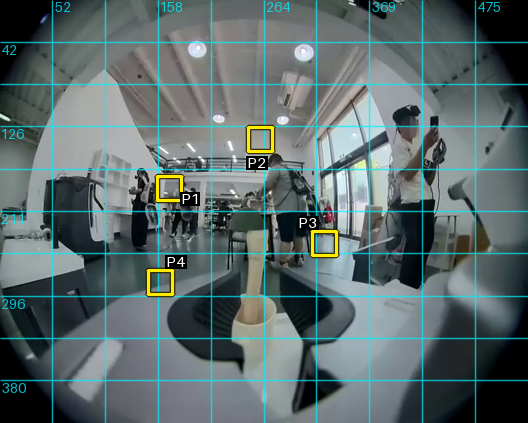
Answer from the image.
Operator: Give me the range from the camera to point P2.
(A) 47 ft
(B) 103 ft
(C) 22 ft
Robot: C
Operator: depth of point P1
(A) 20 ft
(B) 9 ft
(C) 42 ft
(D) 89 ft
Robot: A
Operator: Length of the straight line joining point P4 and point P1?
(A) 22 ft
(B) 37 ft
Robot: A
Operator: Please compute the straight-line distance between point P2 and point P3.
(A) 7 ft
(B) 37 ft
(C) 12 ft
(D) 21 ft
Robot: D
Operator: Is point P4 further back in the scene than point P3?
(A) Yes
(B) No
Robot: B
